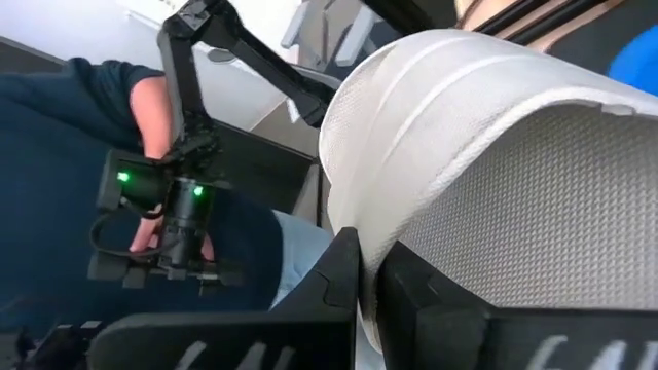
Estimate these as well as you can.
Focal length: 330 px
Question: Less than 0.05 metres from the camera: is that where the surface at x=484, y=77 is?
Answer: Nope.

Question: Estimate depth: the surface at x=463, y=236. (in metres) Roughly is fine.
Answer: ~0.14 metres.

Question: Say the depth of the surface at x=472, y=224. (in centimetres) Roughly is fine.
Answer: ~14 centimetres.

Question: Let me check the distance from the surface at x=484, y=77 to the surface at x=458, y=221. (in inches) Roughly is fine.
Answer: ~3 inches.

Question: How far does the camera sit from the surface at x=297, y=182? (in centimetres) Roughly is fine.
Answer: ~241 centimetres.

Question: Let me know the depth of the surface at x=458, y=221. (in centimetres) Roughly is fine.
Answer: ~15 centimetres.

